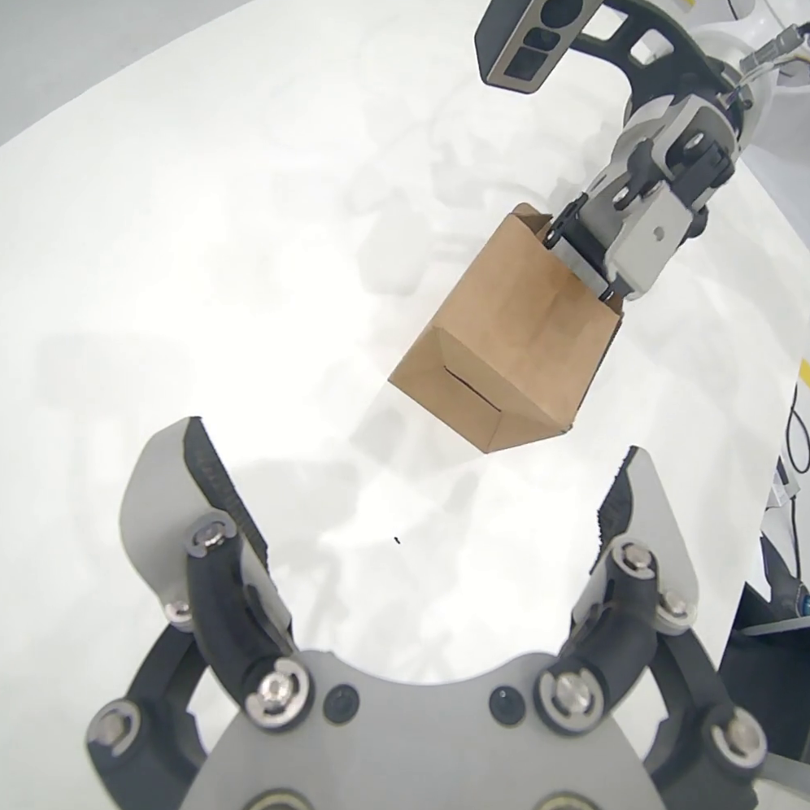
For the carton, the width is 8.0 centimetres.
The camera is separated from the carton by 17.7 centimetres.
